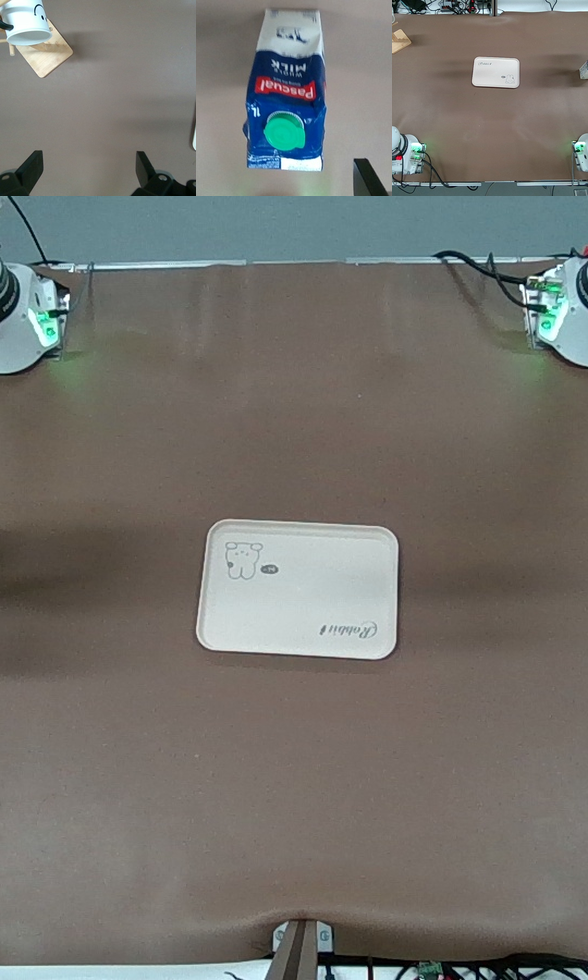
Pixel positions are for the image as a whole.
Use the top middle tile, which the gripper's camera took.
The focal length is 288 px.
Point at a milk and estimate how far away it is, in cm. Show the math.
Pixel: (286, 102)
Edge pixels: (247, 87), (325, 91)
Size in pixels = sqrt((325 - 247)^2 + (91 - 87)^2) = 78 px
Real size: about 7.2 cm
Depth = focal length * real size / size in pixels = 288 * 7.2 / 78 = 26.6 cm
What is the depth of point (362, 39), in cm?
41.8
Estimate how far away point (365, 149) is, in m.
0.530
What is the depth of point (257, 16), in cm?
40.4
